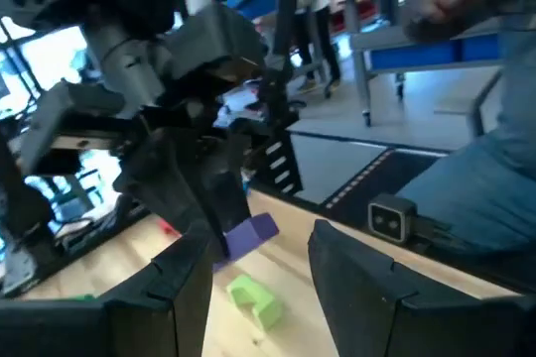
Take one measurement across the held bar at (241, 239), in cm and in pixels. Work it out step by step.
True size ≈ 1.7 cm
Opposite edges: (234, 227), (249, 252)
Apparent size = sqrt((249 - 234)^2 + (252 - 227)^2) = 29 px
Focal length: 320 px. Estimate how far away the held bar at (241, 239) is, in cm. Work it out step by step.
Distance from the camera = focal length * true size / apparent size = 320 * 1.7 / 29 = 18.8 cm
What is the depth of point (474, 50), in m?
1.70
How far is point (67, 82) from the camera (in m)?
0.15
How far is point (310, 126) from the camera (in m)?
2.92
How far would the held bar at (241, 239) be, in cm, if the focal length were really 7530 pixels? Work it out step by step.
Distance from the camera = focal length * true size / apparent size = 7530 * 1.7 / 29 = 441.4 cm
